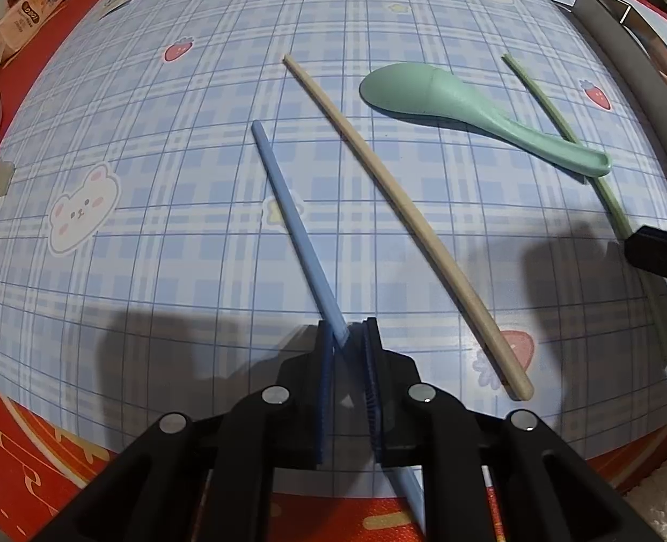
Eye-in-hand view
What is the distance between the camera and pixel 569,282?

~12.8 cm.

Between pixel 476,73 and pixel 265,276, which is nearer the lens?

Pixel 265,276.

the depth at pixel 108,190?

~15.8 cm.

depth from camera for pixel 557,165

~14.5 cm.

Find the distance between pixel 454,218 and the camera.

~14.1 cm.

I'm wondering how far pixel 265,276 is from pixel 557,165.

~16.4 cm.

